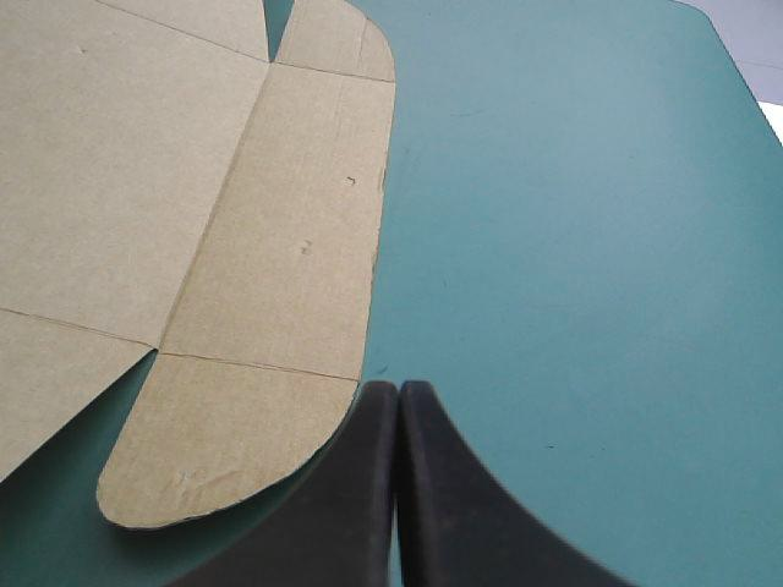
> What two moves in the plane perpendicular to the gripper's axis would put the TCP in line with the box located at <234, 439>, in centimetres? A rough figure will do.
Left: 7 cm and down: 9 cm
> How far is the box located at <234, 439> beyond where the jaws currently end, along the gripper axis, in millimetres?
Approximately 119 mm
